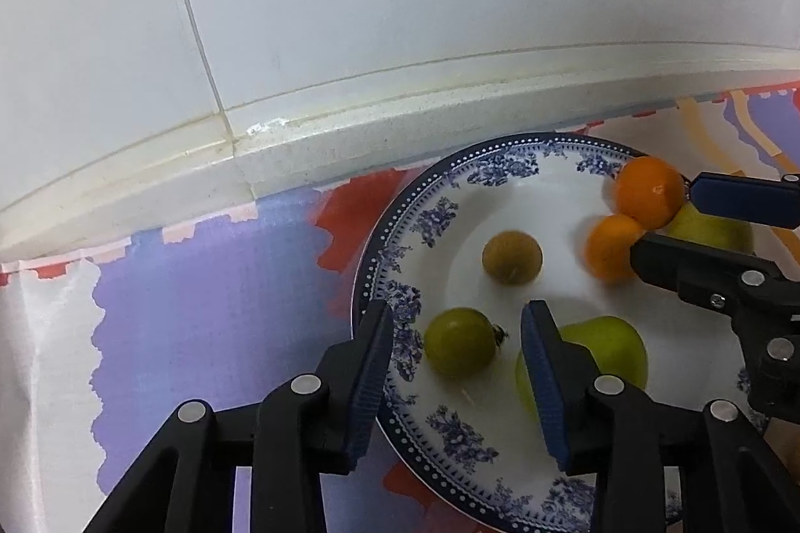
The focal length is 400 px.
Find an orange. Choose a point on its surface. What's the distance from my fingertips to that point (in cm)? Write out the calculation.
Where the fingertips would meet: pixel (456, 313), depth ≈ 13.1 cm
Orange: pixel (606, 251), depth ≈ 17.4 cm
Forward = object depth − fingertip depth = 17.4 − 13.1 = 4.3 cm
Right of the fingertips ≈ 7.0 cm
Down from the fingertips ≈ -1.6 cm
Total distance = √(forward² + right² + down²) = √(4.3² + 7.0² + (-1.6)²) = 8.4 cm
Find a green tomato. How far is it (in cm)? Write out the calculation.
Location: (459, 343)
Edge pixels: (423, 348), (494, 337)
Apparent size = √((494 − 423)² + (348 − 337)²) = 72 px
Physical size ≈ 2.8 cm
Distance from the camera = focal length × physical size / apparent size = 400 × 2.8 / 72 = 15.6 cm
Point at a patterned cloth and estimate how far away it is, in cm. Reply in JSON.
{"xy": [230, 314], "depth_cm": 16.4}
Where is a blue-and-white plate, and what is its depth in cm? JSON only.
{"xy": [470, 439], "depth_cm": 13.2}
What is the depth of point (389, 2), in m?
0.17
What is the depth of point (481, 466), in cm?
12.4
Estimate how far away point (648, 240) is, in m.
0.12
